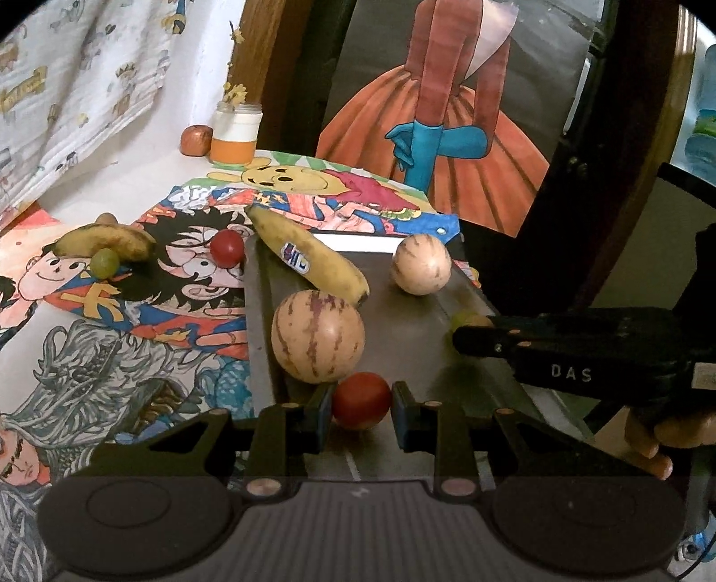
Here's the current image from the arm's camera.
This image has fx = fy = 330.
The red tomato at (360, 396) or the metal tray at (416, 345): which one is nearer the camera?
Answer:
The red tomato.
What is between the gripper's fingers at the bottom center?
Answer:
It is a round red fruit that looks like a tomato.
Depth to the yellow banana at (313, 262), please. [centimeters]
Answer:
26.0 cm.
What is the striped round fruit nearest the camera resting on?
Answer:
It is resting on the dark metal tray.
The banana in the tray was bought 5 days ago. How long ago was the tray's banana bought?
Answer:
It was bought 5 days ago.
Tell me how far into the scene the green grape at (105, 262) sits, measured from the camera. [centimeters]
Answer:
20.1 cm.
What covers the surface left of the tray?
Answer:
Colorful cartoon and dragon artwork
